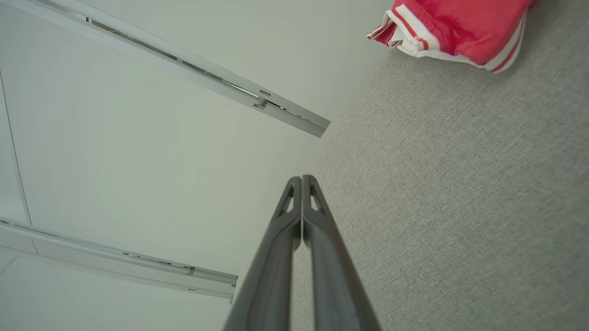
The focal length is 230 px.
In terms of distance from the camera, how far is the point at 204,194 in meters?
0.953

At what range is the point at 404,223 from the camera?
196 millimetres

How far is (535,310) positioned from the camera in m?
0.108

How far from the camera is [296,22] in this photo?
1.975 ft

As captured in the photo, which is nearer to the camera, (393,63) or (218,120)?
(393,63)

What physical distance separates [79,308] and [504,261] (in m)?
1.493

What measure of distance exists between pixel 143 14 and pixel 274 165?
23.52 inches

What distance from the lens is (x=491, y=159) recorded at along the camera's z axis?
150 millimetres

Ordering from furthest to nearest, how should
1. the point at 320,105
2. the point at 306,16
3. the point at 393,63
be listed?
the point at 320,105 → the point at 306,16 → the point at 393,63

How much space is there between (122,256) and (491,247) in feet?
4.959

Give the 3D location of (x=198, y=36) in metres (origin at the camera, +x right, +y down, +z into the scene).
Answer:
(-0.265, -0.354, 0.615)

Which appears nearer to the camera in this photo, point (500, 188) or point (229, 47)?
point (500, 188)

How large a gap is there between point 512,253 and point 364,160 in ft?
0.551

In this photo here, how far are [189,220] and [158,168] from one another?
29.7 centimetres

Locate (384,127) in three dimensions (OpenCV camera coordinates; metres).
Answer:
(0.106, -0.045, 0.268)

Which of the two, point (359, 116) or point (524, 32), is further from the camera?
point (359, 116)

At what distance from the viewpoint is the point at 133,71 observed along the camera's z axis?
668mm

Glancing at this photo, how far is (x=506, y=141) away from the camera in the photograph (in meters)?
0.145

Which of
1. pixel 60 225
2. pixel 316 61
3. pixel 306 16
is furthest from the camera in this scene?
pixel 60 225

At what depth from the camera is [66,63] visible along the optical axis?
2.110 feet

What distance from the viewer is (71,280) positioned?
38.85 inches

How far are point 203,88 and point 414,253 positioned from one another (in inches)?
28.36

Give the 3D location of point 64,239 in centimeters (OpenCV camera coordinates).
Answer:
(-114.4, 37.3, 107.0)
